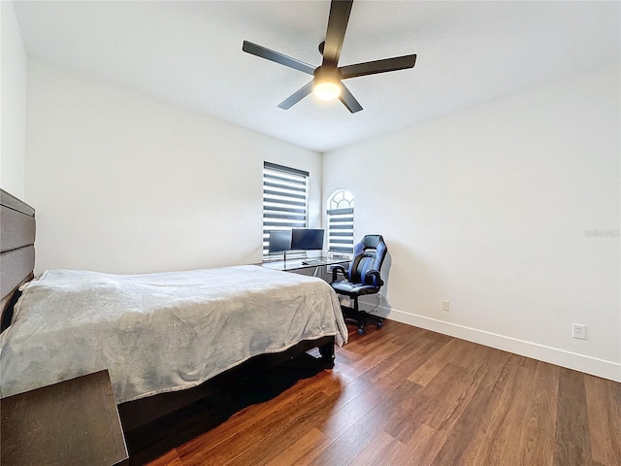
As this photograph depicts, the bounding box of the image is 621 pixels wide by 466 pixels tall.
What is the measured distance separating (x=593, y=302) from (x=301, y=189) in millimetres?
3692

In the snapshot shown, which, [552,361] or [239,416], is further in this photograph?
[552,361]

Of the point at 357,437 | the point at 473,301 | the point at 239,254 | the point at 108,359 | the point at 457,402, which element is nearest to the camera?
the point at 108,359

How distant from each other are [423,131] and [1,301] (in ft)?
13.0

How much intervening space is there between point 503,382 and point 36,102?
4.56m

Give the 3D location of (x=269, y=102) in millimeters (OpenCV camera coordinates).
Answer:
(-463, -1466, 2879)

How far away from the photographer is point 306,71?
1956 millimetres

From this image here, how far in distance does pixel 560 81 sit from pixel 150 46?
12.0ft

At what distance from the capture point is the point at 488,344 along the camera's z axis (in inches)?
110

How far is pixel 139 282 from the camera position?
2010 millimetres

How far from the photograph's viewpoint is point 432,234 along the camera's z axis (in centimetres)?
328

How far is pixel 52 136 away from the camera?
2.25 metres

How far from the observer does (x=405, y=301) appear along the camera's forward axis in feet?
11.5

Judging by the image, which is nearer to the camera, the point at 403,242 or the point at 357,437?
the point at 357,437

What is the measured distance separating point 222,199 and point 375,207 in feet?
7.20

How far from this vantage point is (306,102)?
2883mm

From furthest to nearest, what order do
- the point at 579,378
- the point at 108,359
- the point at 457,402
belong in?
the point at 579,378
the point at 457,402
the point at 108,359

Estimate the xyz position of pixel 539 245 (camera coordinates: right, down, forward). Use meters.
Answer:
(2.25, 0.12, 2.53)

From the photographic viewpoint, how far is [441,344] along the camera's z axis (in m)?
2.84

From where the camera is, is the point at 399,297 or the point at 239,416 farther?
the point at 399,297

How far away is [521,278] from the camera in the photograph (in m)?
2.63

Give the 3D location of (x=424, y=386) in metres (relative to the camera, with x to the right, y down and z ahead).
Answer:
(0.91, 1.22, 2.04)

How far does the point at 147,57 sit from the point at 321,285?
2.44m
